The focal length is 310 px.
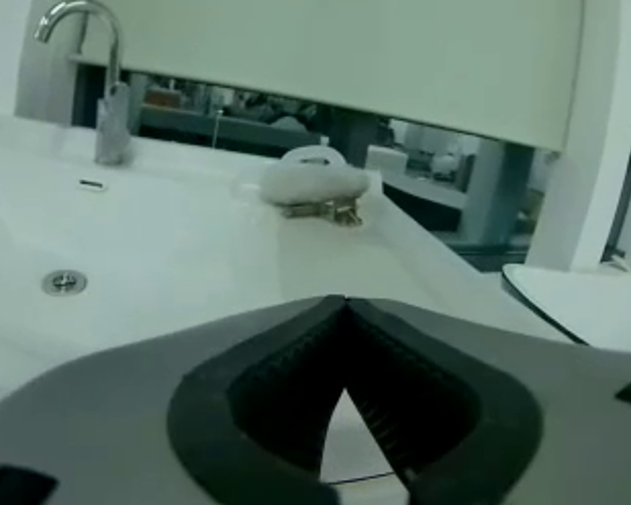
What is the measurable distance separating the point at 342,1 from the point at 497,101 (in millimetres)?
558

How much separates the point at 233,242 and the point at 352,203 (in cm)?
20.6

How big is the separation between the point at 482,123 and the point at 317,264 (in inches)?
29.94

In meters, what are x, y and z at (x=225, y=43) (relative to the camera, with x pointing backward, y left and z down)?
(-0.596, 0.225, -0.471)

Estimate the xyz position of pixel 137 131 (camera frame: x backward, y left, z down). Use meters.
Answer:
(-1.155, 0.772, -0.465)

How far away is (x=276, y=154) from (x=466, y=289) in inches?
44.78

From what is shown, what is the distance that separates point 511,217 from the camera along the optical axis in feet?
4.36

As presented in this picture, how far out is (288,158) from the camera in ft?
1.58

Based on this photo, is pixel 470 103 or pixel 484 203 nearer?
pixel 470 103

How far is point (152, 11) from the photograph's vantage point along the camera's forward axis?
0.53 metres

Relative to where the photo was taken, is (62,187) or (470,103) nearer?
(62,187)

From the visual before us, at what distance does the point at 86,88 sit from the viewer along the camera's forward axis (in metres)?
0.66

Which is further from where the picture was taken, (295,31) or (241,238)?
(295,31)

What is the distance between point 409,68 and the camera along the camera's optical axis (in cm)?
67.8

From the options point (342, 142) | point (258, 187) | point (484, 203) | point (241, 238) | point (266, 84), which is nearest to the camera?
point (241, 238)

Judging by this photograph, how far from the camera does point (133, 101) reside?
990 mm

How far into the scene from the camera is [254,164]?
54.8 centimetres

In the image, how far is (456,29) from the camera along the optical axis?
638 millimetres

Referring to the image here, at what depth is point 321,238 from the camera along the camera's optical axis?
0.42m

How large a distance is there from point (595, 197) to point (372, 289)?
102.5 cm

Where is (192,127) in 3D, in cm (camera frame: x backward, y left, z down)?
(-118.6, 53.1, -49.8)

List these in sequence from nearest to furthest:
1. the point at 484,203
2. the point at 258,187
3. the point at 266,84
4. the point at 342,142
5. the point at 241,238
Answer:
the point at 241,238
the point at 258,187
the point at 266,84
the point at 342,142
the point at 484,203

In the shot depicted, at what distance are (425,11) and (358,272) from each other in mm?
735
